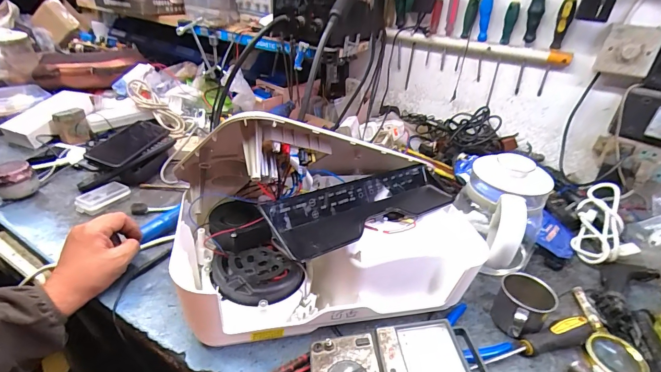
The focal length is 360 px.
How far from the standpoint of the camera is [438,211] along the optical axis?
530 mm

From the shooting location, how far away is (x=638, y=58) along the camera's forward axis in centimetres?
68.4

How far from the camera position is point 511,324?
0.460 m

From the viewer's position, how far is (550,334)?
475 mm

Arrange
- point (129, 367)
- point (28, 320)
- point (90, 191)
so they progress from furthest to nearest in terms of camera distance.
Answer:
1. point (129, 367)
2. point (90, 191)
3. point (28, 320)

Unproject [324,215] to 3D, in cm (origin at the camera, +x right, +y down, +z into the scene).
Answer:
(-0.8, 3.8, 45.0)

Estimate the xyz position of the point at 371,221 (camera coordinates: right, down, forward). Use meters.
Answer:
(0.055, 0.048, 0.478)

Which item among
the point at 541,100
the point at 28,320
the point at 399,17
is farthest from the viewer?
the point at 399,17

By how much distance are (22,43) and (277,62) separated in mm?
721

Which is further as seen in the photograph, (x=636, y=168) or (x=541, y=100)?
(x=541, y=100)

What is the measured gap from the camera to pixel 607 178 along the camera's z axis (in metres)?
0.727

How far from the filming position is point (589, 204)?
73.4 cm

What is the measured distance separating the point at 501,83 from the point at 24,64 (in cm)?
128.9

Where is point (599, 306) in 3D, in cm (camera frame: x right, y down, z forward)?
(39.6, 17.7, 52.9)

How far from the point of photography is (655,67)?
2.230 ft

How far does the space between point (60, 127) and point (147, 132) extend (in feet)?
2.774

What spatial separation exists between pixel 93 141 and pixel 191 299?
679 millimetres

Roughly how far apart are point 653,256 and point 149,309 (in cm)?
84.5

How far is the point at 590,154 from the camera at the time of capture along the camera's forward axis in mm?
834

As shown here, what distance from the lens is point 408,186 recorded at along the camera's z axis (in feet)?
1.810

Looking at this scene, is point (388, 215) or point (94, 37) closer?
point (388, 215)

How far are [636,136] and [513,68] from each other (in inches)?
11.16

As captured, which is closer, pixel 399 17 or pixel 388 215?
pixel 388 215
